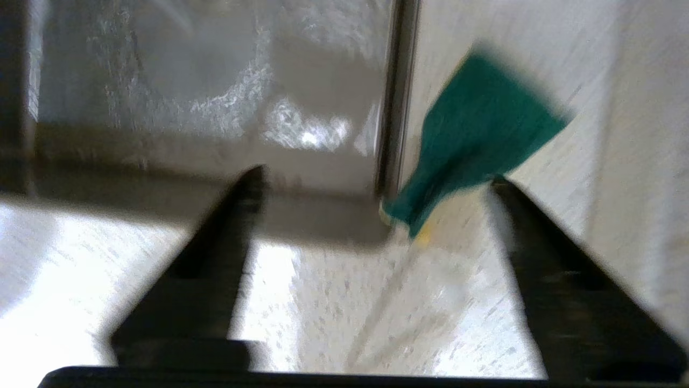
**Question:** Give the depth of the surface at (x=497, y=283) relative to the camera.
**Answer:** around 7.7 in

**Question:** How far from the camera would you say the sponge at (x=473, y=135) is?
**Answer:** around 7.5 in

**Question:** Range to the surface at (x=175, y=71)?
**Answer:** around 8.5 in

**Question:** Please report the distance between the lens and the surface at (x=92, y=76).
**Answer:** around 8.5 in

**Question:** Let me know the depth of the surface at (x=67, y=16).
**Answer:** around 8.3 in

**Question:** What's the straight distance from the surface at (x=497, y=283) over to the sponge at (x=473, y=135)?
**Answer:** around 3.3 in

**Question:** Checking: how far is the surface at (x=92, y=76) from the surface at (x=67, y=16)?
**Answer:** around 1.4 in

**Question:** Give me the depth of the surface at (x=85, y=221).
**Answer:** around 9.0 in

